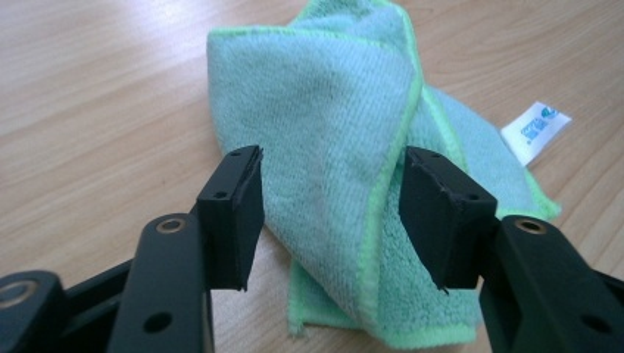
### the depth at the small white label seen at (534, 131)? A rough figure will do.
I'd estimate 17cm.

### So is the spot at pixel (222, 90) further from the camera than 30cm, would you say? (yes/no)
no

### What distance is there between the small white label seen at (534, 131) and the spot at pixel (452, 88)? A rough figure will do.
Roughly 6cm in a straight line.

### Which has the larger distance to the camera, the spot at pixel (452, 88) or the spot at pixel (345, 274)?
The spot at pixel (452, 88) lies farther out.

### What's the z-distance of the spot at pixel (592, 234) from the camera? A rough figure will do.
Maybe 16cm.

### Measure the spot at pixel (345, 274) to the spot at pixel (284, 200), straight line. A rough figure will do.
My estimate is 4cm.

